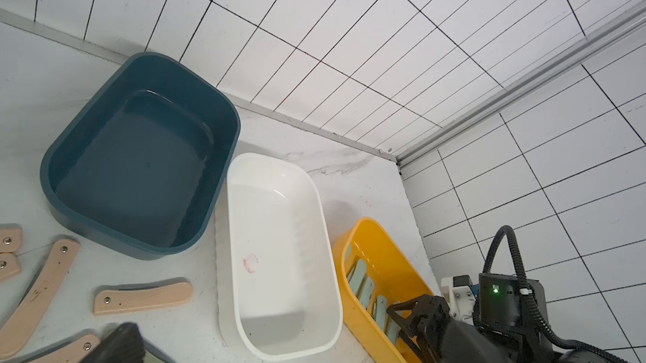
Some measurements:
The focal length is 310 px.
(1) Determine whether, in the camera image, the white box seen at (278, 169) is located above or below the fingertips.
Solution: above
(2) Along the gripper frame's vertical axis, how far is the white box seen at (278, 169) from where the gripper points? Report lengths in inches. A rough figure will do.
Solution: down: 6 inches
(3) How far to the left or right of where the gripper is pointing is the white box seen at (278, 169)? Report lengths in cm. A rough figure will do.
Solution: left: 1 centimetre
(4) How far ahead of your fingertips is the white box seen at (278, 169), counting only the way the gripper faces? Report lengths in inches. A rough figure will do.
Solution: around 14 inches
